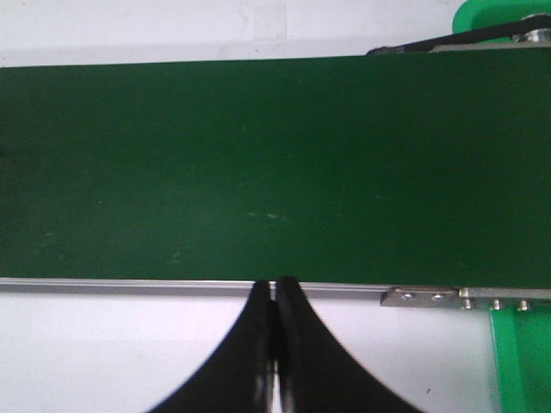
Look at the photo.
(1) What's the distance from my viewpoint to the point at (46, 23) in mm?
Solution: 405 mm
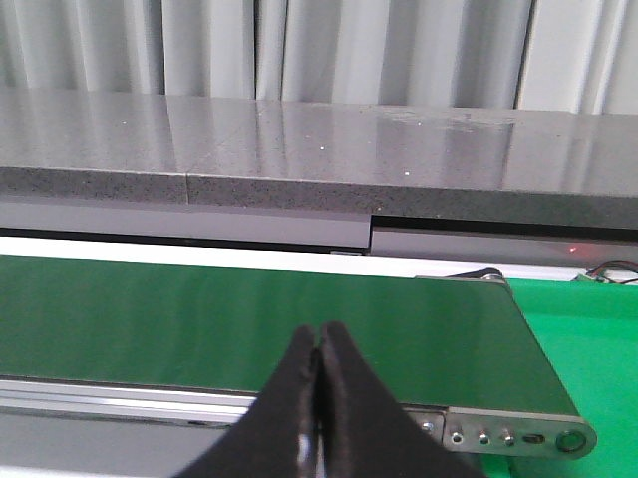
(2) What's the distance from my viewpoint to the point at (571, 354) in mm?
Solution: 431 mm
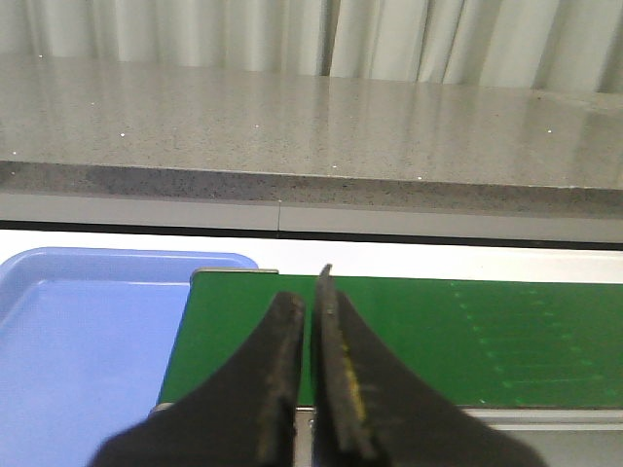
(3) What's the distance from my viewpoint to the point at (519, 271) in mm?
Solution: 604 mm
